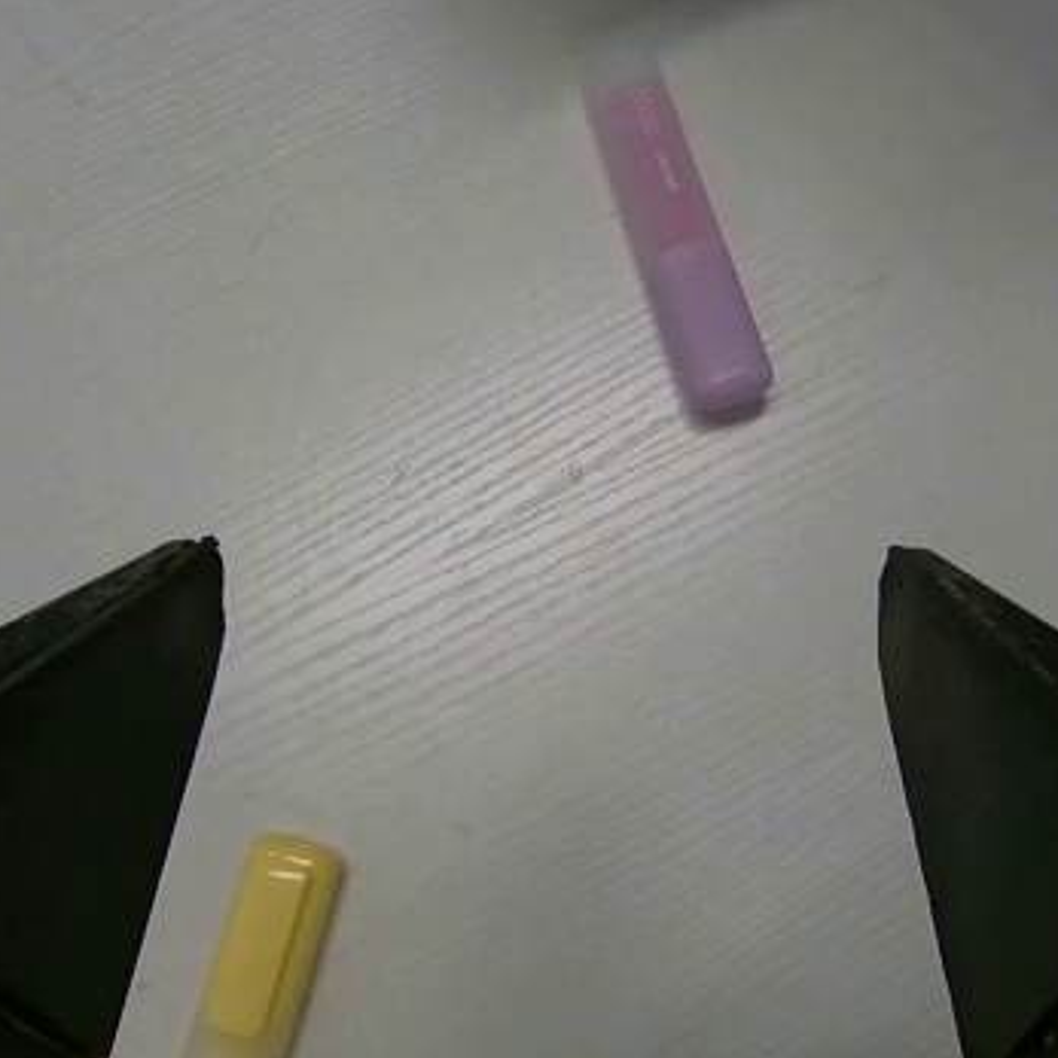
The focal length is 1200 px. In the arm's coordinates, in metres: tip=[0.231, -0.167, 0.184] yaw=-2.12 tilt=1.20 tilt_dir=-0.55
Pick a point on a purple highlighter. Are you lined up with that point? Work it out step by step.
Purple highlighter: at (708, 327)
Where the gripper would land if lowered vertically: (560, 708)
Gap right in the image ≈ 0.039 m
Gap up in the image ≈ 0.100 m
Image right, in the arm's axes = (cos(yaw), sin(yaw)) = (cos(-2.12), sin(-2.12)) = (-0.522, -0.853)
Image up, in the arm's axes = (-sin(yaw), cos(yaw)) = (0.853, -0.522)
Move = gap right × image right + gap up × image up = 0.039 × (-0.522, -0.853) + 0.100 × (0.853, -0.522) = (0.065, -0.085) m
Goal = tip + move = (0.231, -0.167) + (0.065, -0.085) = (0.296, -0.252) m
Distance to move = √(0.065² + (-0.085)²) = 0.107 m
Lined up (within 0.02 m)? 0.107 ≥ 0.02, so no
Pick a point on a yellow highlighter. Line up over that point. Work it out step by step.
Yellow highlighter: at (282, 907)
Where the gripper would land if lowered vertically: (560, 708)
Gap right in the image ≈ -0.066 m
Gap up in the image ≈ -0.049 m
Image right, in the arm's axes = (cos(yaw), sin(yaw)) = (cos(-2.12), sin(-2.12)) = (-0.522, -0.853)
Image up, in the arm's axes = (-sin(yaw), cos(yaw)) = (0.853, -0.522)
Move = gap right × image right + gap up × image up = -0.066 × (-0.522, -0.853) + (-0.049) × (0.853, -0.522) = (-0.007, 0.082) m
Goal = tip + move = (0.231, -0.167) + (-0.007, 0.082) = (0.224, -0.085) m
Distance to move = √((-0.007)² + 0.082²) = 0.082 m
Lined up before moving (within 0.02 m)? 0.082 ≥ 0.02, so no
